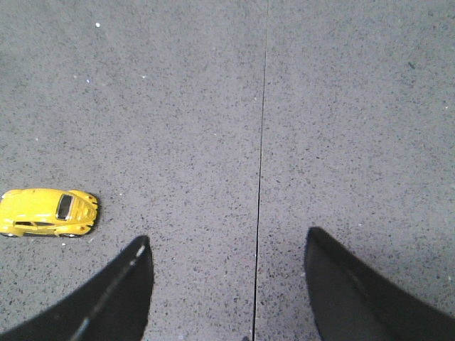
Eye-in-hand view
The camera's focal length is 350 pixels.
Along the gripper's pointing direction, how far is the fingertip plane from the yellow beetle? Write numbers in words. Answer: Twenty centimetres.
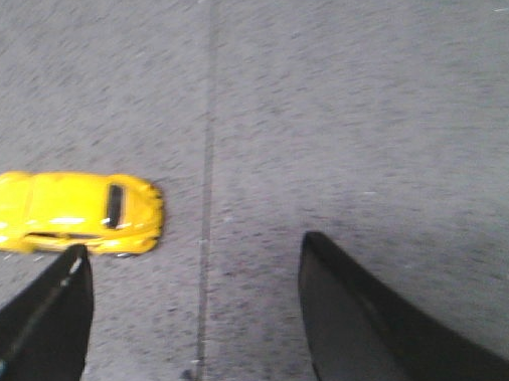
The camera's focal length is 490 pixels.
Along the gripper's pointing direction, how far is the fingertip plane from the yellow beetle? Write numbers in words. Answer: Fourteen centimetres.
